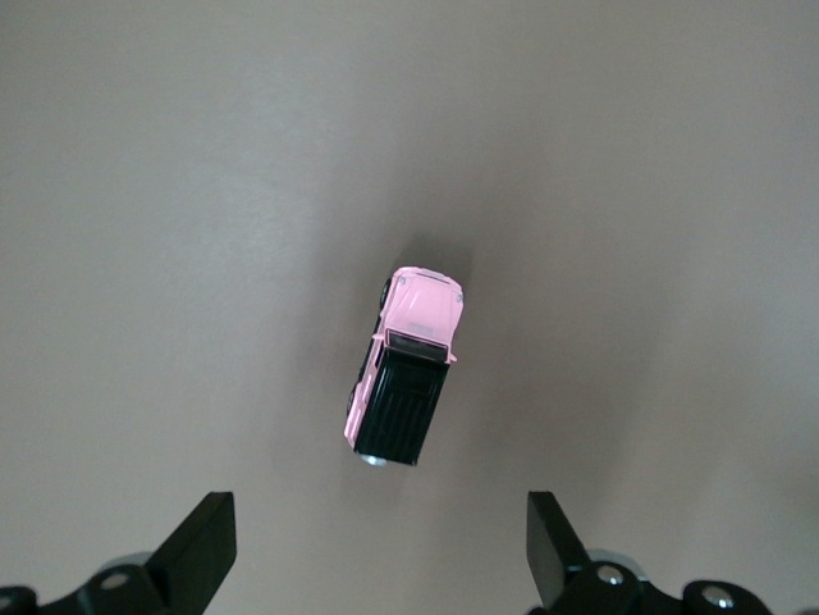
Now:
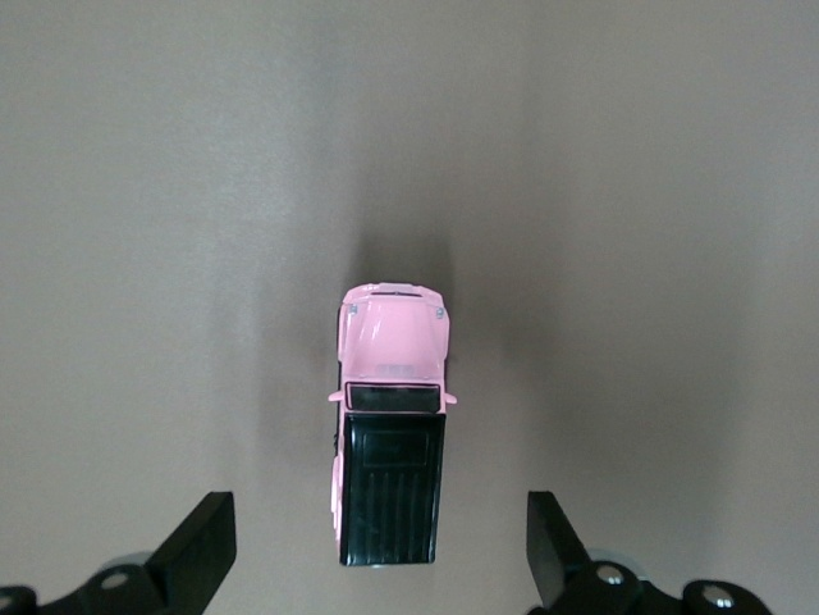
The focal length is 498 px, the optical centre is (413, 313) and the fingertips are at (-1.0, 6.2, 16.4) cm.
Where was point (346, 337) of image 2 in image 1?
[393, 298]
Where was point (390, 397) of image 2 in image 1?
[413, 346]
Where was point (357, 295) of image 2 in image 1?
[406, 272]
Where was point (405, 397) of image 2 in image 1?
[423, 349]
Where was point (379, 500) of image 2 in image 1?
[392, 412]
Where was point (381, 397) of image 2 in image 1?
[408, 344]
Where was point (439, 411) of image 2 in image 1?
[446, 362]
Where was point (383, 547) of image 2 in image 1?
[385, 445]
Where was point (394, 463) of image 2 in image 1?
[409, 389]
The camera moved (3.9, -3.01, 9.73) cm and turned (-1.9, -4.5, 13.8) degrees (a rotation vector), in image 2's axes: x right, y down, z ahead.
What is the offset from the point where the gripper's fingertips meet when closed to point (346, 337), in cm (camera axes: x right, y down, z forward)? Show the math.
Same point in image 1: (393, 298)
Lens distortion: small
Without the rotation = (393, 298) rotated by (1.9, 4.5, -13.8) degrees = (427, 282)
Disparity in x = 427 - 346 = 81 px
Pixels from centre = 427 - 413 = 14 px
Depth = (focal length · move right - pixels from centre · move ahead) / disparity = (498 · 3.9 - 14 · 9.73) / 81 = (1942.2 - 136.22) / 81 = 1805.98 / 81 = 22.3 cm
Right of the camera = (x - centre x) · depth / focal length = (346 - 413) · 22.3 / 498 = -3.0 cm
Down from the camera = (y - centre y) · depth / focal length = (337 - 313) · 22.3 / 498 = 1.1 cm
From the fingertips = (right, down, depth) - fingertips = (-3.0, 1.1, 22.3) - (-1.0, 6.2, 16.4) = (-2.0, -5.1, 5.9) cm
If I closed now, would that point be between the fingertips? no
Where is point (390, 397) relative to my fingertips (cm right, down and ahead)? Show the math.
Same point in image 1: (413, 346)
Lens distortion: small
Without the rotation = (413, 346) rotated by (1.9, 4.5, -13.8) degrees = (458, 324)
Disparity in y = 324 - 397 = -73 px
Pixels from centre = 324 - 313 = 11 px
Depth = (focal length · move down - pixels from centre · move ahead) / disparity = (498 · (-3.01) - 11 · 9.73) / (-73) = (-1498.98 - 107.03) / (-73) = -1606.01 / (-73) = 22.0 cm
Right of the camera = (x - centre x) · depth / focal length = (390 - 413) · 22.0 / 498 = -1.0 cm
Down from the camera = (y - centre y) · depth / focal length = (397 - 313) · 22.0 / 498 = 3.7 cm
From the fingertips = (right, down, depth) - fingertips = (-1.0, 3.7, 22.0) - (-1.0, 6.2, 16.4) = (0.0, -2.5, 5.6) cm
If I closed now, would that point be between the fingertips? no
